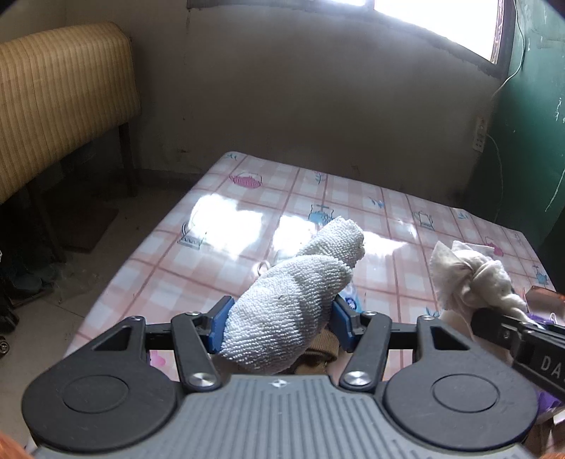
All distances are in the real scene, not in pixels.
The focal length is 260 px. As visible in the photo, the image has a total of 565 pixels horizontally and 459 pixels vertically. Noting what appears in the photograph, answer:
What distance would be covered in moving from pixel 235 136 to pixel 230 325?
1095 mm

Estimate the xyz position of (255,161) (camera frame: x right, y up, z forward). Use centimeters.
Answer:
(-6.1, 18.5, 59.3)

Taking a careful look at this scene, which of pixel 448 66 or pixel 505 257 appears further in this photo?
pixel 448 66

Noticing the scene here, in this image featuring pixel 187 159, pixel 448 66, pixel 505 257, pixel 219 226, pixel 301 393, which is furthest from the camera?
pixel 187 159

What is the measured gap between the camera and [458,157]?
0.999m

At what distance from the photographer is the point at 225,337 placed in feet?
0.366

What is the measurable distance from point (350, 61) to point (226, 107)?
0.543 m

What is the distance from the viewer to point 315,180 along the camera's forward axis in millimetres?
554

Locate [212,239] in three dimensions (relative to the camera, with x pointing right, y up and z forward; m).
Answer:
(-0.100, 0.002, 0.374)

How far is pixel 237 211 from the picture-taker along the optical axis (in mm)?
434

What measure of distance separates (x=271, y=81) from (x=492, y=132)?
1039 millimetres

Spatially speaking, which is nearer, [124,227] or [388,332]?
[388,332]

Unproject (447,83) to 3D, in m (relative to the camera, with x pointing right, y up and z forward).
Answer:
(0.701, 0.668, 0.801)

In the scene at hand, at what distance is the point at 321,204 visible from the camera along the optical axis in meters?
0.486

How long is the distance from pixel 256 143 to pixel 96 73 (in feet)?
2.407

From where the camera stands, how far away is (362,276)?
14.27 inches

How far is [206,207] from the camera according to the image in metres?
0.428

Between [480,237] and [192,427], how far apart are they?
2.159 feet

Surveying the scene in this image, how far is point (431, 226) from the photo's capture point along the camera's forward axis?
0.488 meters

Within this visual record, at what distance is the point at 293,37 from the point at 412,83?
0.511 metres

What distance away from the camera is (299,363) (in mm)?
228

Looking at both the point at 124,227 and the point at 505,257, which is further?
the point at 124,227

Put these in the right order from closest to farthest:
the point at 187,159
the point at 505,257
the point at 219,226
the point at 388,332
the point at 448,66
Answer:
the point at 388,332 → the point at 219,226 → the point at 505,257 → the point at 448,66 → the point at 187,159
